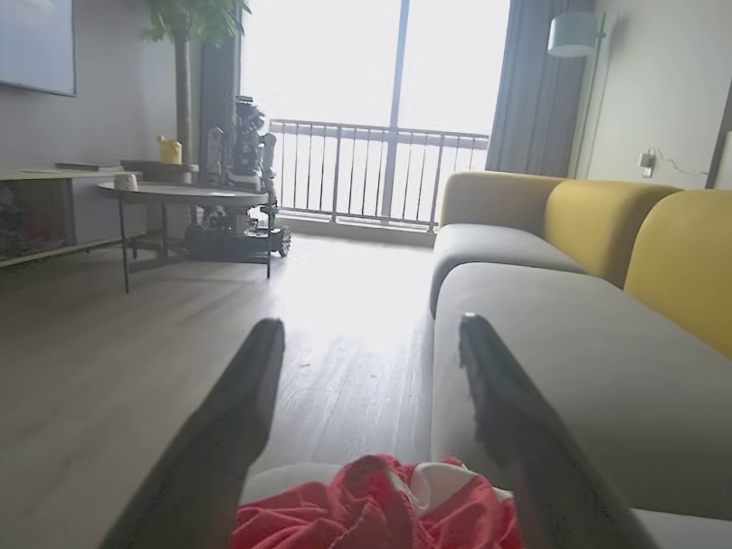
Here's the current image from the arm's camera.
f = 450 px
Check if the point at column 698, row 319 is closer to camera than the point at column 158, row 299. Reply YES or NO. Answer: YES
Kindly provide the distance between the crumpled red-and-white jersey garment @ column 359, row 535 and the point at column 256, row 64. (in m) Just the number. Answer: 3.89
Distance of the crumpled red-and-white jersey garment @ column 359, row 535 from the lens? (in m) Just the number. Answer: 0.27
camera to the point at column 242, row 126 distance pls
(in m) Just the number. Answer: 2.56
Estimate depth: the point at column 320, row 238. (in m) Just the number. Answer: 3.53
